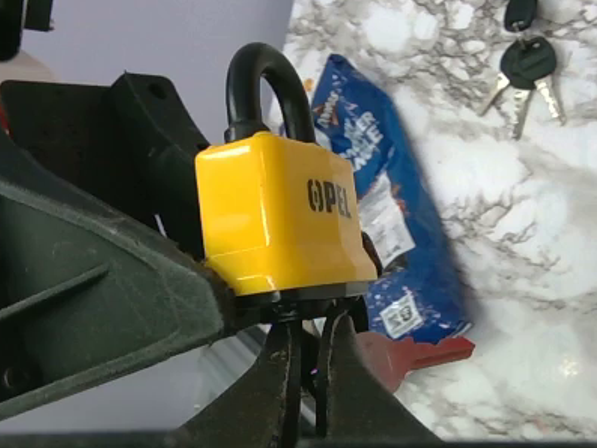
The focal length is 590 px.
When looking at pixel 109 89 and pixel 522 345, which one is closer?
pixel 109 89

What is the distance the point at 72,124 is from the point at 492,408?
1.118 ft

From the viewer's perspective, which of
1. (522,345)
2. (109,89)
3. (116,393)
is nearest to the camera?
(109,89)

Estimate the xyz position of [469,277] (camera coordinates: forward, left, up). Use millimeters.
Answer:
(442, -131, -41)

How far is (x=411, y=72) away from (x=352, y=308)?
1.353ft

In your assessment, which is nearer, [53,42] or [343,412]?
[343,412]

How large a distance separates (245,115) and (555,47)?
339 mm

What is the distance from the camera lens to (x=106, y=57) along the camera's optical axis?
2.194ft

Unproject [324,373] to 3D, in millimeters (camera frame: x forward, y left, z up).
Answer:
(103, -5, -26)

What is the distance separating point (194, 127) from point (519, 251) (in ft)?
0.905

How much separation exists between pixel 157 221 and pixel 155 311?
97mm

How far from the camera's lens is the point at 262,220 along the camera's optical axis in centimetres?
12.5

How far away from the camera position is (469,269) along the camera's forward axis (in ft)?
1.453

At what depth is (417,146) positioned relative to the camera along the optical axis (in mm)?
508

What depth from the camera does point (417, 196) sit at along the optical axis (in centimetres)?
47.4

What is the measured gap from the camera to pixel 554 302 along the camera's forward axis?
378mm

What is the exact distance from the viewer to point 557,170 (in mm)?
388

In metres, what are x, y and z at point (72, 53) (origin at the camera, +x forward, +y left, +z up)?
(0.652, 0.239, 0.181)

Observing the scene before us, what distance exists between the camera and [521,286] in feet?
1.316

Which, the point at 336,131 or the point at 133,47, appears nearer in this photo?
the point at 336,131

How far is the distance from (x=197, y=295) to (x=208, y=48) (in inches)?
25.34

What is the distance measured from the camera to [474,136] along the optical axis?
0.454 m

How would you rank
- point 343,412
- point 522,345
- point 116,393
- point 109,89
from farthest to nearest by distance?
point 116,393, point 522,345, point 109,89, point 343,412
